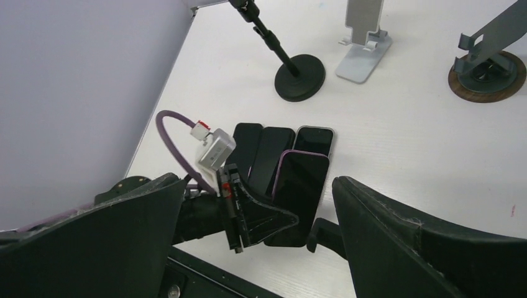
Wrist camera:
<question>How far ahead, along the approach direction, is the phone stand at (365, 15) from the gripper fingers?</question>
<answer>38 centimeters along the approach axis.</answer>
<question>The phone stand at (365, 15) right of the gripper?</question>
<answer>yes</answer>
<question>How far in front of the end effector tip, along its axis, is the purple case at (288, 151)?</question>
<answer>25 centimeters more.</answer>
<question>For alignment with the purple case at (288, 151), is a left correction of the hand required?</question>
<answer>no</answer>
